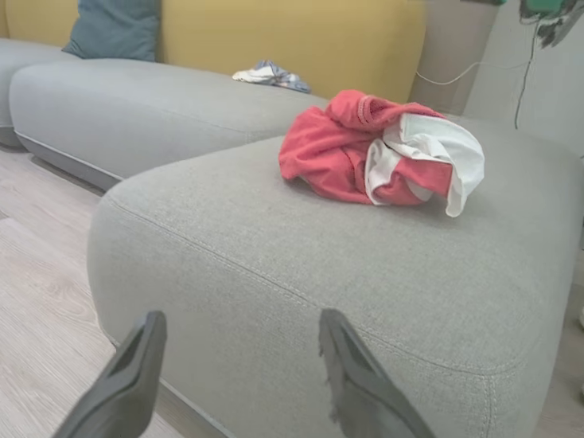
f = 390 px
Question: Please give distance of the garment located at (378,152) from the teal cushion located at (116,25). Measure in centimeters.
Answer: About 155.0cm

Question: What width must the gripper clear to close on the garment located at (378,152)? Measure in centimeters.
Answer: About 11.1cm

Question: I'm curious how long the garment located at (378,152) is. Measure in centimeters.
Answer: About 22.8cm

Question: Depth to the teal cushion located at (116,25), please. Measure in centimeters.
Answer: About 153.6cm

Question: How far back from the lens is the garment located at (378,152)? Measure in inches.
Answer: About 17.4in

